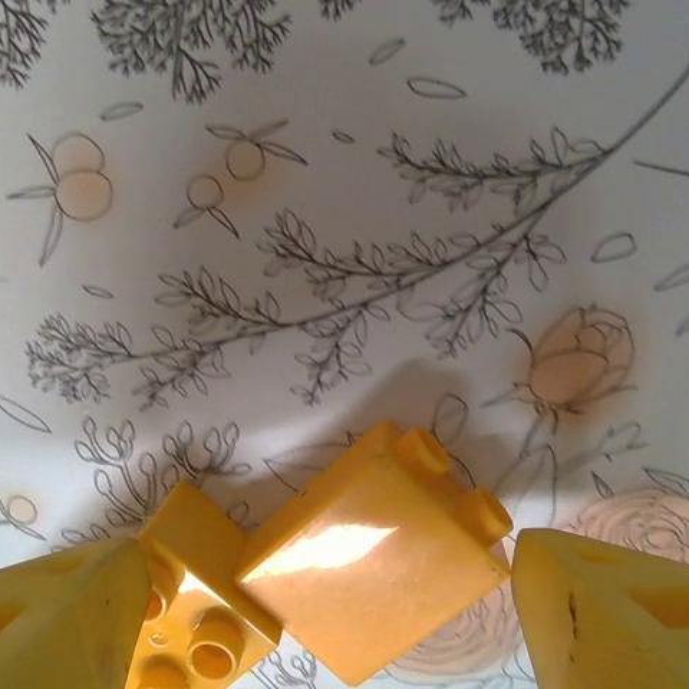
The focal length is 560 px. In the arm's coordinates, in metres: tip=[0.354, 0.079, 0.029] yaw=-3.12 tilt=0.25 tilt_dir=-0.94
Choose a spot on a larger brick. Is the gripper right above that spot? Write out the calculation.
Larger brick: at (362, 566)
Going straight down, the gripper lands at: (330, 548)
Error right in the picture ≈ 0.005 m
Error up in the picture ≈ -0.004 m
Picture right, in the arm's axes = (cos(yaw), sin(yaw)) = (cos(-3.12), sin(-3.12)) = (-1.000, -0.022)
Picture up, in the arm's axes = (-sin(yaw), cos(yaw)) = (0.022, -1.000)
Move = error right * picture right + error up * picture up = 0.005 * (-1.000, -0.022) + (-0.004) * (0.022, -1.000) = (-0.005, 0.004) m
Goal = tip + move = (0.354, 0.079) + (-0.005, 0.004) = (0.349, 0.083) m
Distance to move = sqrt((-0.005)^2 + 0.004^2) = 0.006 m
Lined up (within 0.02 m)? 0.006 < 0.02, so yes
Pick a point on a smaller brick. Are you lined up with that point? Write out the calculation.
Smaller brick: at (195, 603)
Going straight down, the gripper lands at: (330, 548)
Error right in the picture ≈ -0.024 m
Error up in the picture ≈ -0.011 m
Picture right, in the arm's axes = (cos(yaw), sin(yaw)) = (cos(-3.12), sin(-3.12)) = (-1.000, -0.022)
Picture up, in the arm's axes = (-sin(yaw), cos(yaw)) = (0.022, -1.000)
Move = error right * picture right + error up * picture up = -0.024 * (-1.000, -0.022) + (-0.011) * (0.022, -1.000) = (0.024, 0.012) m
Goal = tip + move = (0.354, 0.079) + (0.024, 0.012) = (0.378, 0.091) m
Distance to move = sqrt(0.024^2 + 0.012^2) = 0.027 m
Lined up (within 0.02 m)? 0.027 >= 0.02, so no
